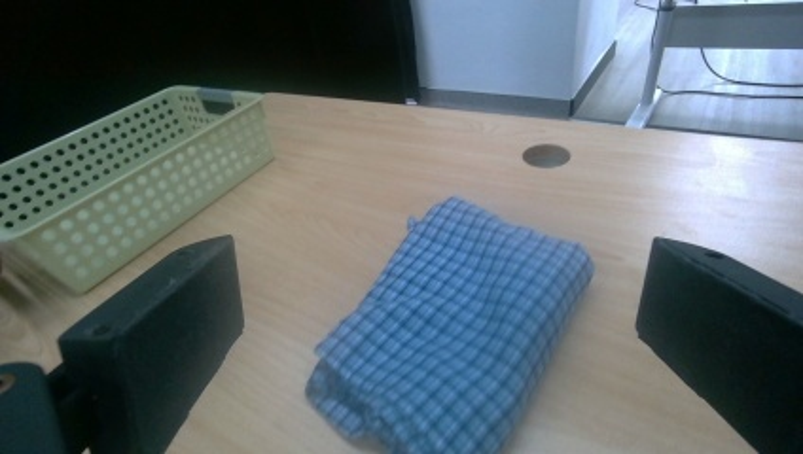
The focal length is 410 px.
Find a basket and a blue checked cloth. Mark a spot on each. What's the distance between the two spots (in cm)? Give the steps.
Basket: pixel (129, 195), depth ≈ 40.0 cm
Blue checked cloth: pixel (436, 354), depth ≈ 24.3 cm
Offset in the image plane ≈ 30.5 cm
Depth offset = 40.0 − 24.3 = 15.7 cm
Straight-line distance = √(offset in the image plane² + depth offset²) = √(30.5² + 15.7²) = 34.3 cm
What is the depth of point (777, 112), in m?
1.449
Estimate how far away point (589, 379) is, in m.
0.250
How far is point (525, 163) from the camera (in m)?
0.443
